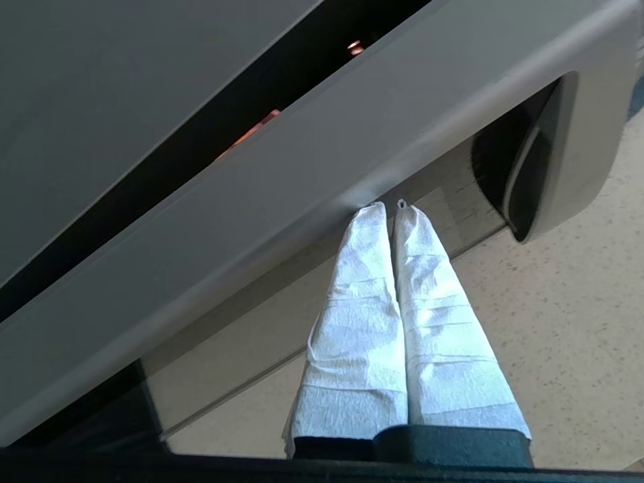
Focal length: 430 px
Please give distance of the surface at (546, 426) from the surface at (594, 419).
[A] 2 cm [B] 8 cm [C] 4 cm
[C]
Please give distance of the surface at (541, 253) from the surface at (608, 454).
[A] 39 cm [B] 16 cm [C] 62 cm [D] 25 cm
[B]
Please give distance of the surface at (498, 320) from the surface at (608, 288).
[A] 5 cm [B] 9 cm
[B]
distance from camera to the surface at (608, 288)?
[A] 66 cm [B] 32 cm
[B]
What depth does the camera see the surface at (498, 320) at?
[A] 53 cm [B] 35 cm
[B]
